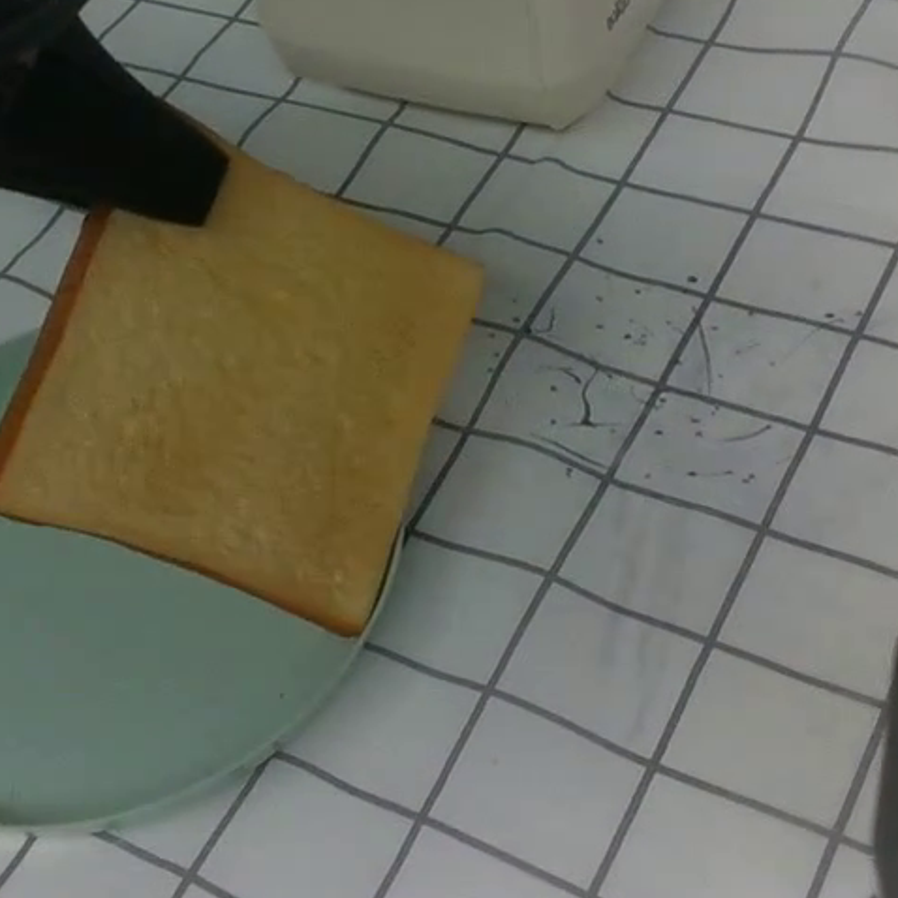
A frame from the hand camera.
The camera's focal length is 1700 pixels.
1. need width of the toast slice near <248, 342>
About 4.3 inches, judging by the image.
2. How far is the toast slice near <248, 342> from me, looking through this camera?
The depth is 18.1 inches.
